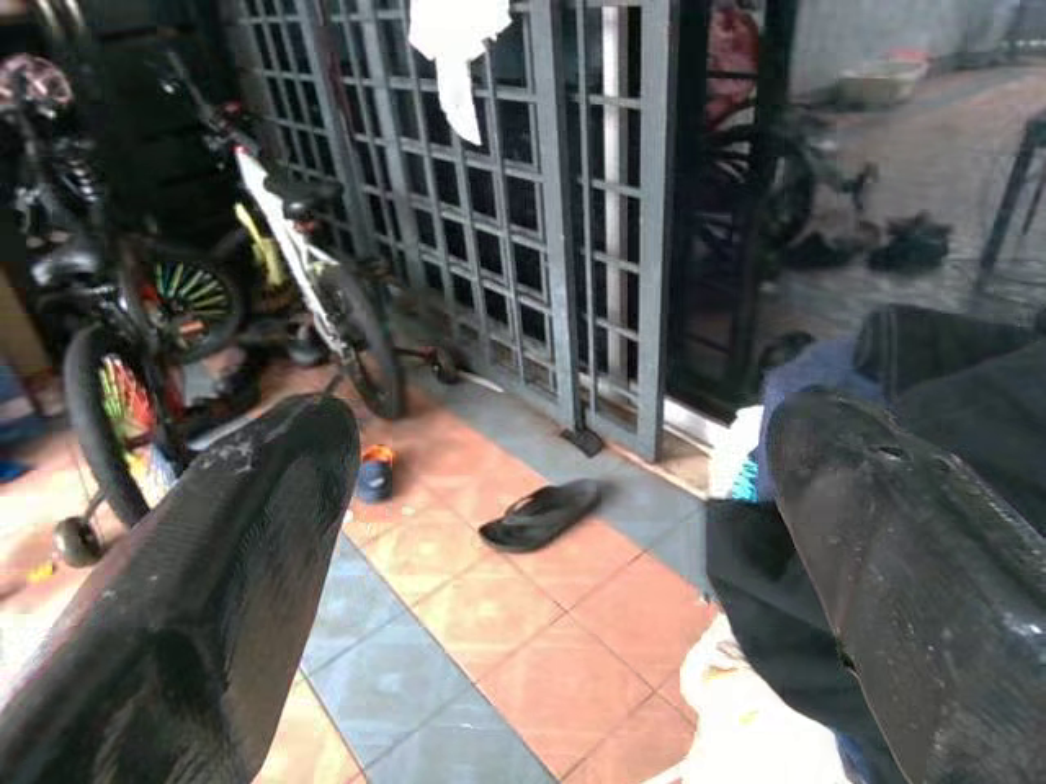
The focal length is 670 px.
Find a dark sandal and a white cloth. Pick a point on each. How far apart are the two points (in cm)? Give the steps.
Dark sandal: pixel (540, 512), depth: about 121.4 cm
White cloth: pixel (461, 43), depth: about 115.9 cm
Difference across the image: about 83.7 cm
Depth difference = 121.4 - 115.9 = 5.5 cm
Straight-line distance = sqrt(difference across the image^2 + depth difference^2) = sqrt(83.7^2 + 5.5^2) = 83.9 cm
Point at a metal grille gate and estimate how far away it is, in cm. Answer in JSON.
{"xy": [540, 180], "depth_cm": 119.7}
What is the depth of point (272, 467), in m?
0.073
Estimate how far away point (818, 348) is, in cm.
31.8
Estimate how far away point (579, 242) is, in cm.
122.5
